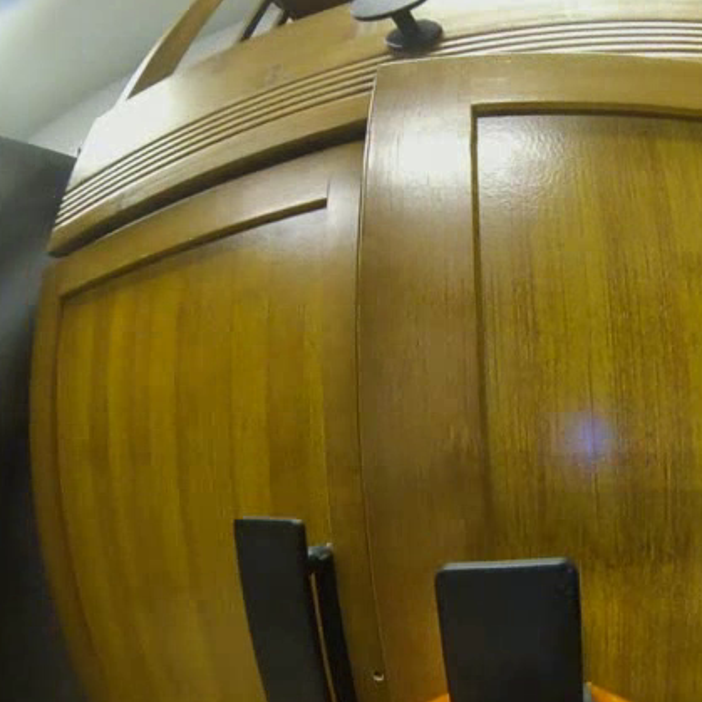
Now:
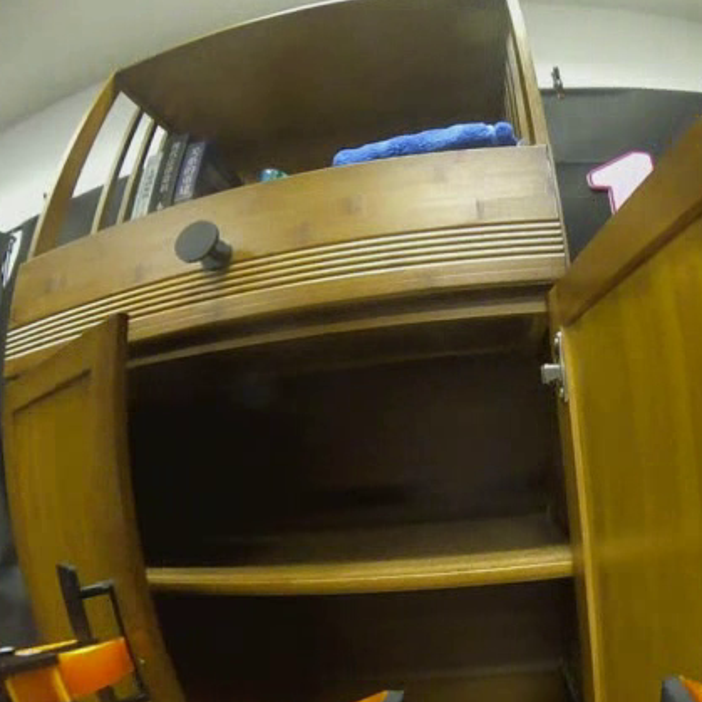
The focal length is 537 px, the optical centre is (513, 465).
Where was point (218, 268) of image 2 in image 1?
[417, 47]
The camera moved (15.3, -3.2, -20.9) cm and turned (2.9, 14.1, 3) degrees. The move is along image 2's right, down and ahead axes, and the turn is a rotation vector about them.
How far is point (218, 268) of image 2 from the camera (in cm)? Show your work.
In image 1: (417, 47)
Lens distortion: too large to triangulate
Depth by eye: about 38.9 cm
